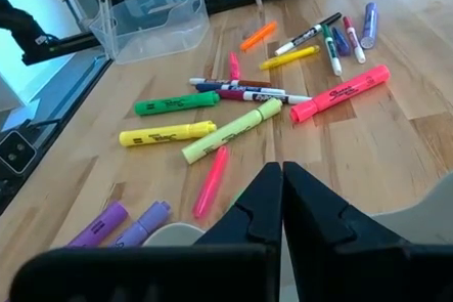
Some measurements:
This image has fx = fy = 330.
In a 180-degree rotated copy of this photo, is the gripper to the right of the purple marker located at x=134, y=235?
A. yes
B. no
B
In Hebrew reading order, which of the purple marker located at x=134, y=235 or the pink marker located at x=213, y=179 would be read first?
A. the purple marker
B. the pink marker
B
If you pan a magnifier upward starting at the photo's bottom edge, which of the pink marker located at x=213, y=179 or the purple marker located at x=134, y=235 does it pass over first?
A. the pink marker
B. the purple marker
B
